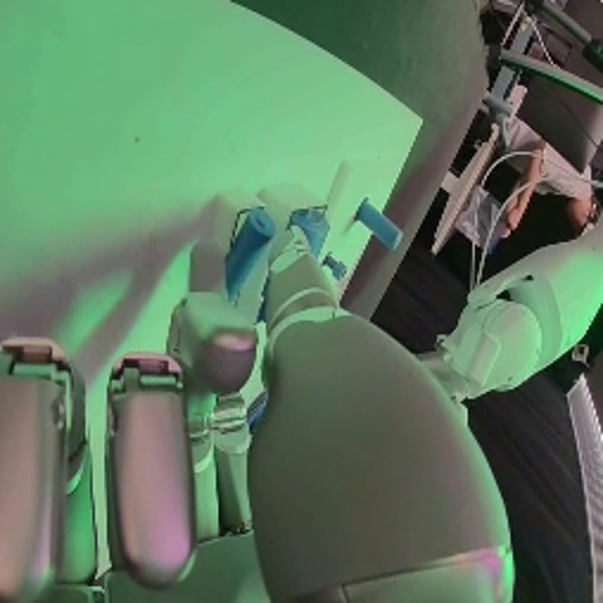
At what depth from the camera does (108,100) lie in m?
0.077

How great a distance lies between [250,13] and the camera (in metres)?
0.101

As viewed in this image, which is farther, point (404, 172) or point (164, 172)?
point (404, 172)

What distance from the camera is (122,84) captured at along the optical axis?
0.079m

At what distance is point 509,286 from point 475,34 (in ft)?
0.853

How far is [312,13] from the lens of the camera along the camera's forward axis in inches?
4.93

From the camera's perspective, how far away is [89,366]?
0.118m

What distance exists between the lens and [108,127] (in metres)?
0.081

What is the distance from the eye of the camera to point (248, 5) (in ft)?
0.325

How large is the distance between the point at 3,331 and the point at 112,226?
4.8 centimetres

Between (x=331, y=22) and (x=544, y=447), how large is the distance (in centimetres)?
233.2

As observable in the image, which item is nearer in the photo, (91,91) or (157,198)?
(91,91)

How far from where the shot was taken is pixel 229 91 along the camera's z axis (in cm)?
11.3

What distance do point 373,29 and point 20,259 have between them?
0.200 meters

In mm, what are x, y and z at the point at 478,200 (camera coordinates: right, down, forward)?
(988, -464, 1630)

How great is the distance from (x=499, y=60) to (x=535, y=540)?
5.529ft

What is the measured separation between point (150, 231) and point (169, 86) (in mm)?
45

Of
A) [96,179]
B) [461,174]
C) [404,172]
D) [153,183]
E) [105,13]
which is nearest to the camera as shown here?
[105,13]

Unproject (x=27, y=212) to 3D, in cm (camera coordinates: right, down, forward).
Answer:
(-7.8, -2.3, 7.0)

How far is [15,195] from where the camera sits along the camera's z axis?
6.5cm

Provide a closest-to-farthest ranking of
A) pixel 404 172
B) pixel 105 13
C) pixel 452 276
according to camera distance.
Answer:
pixel 105 13 < pixel 404 172 < pixel 452 276

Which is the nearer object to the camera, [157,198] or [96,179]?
[96,179]

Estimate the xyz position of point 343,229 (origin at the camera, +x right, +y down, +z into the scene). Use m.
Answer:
(0.036, -0.049, 0.270)
